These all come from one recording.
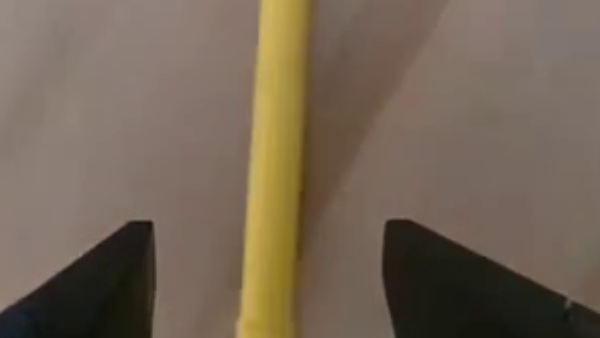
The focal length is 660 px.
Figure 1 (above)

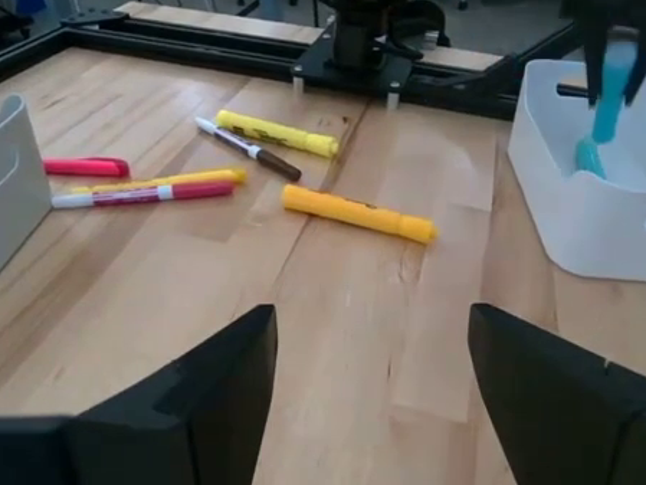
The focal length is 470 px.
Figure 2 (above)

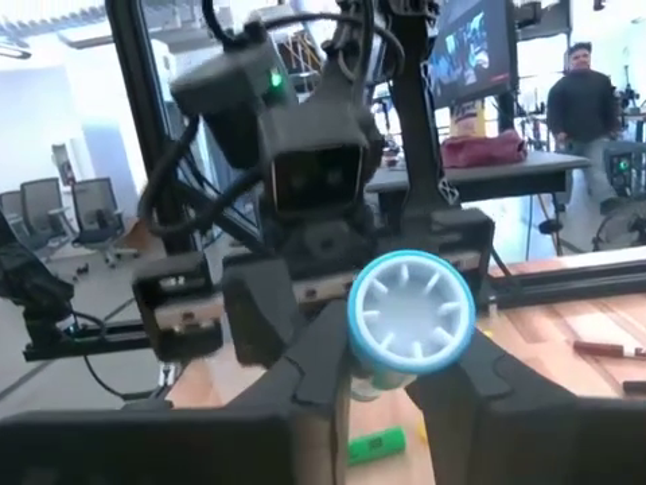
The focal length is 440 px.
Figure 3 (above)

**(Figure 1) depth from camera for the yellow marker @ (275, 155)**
13.0 centimetres.

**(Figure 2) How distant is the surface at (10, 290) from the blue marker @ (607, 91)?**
42.2 centimetres.

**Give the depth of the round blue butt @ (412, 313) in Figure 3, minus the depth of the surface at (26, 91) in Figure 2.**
-42.9 centimetres.

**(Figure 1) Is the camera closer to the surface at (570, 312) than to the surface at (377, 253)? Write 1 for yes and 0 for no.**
1

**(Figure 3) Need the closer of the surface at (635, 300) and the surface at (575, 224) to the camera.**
The surface at (635, 300).

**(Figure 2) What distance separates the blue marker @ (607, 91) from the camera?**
31.8 centimetres.

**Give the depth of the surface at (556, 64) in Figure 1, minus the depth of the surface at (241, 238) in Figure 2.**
-21.4 centimetres.

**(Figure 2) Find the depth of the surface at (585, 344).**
28.3 centimetres.

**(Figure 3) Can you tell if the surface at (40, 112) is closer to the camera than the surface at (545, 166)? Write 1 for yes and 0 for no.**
0

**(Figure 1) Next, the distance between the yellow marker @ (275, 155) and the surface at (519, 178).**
4.7 centimetres.

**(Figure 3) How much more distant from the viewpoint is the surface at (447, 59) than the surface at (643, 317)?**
53.3 centimetres.

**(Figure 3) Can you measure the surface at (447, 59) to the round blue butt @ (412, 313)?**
110.6 centimetres.

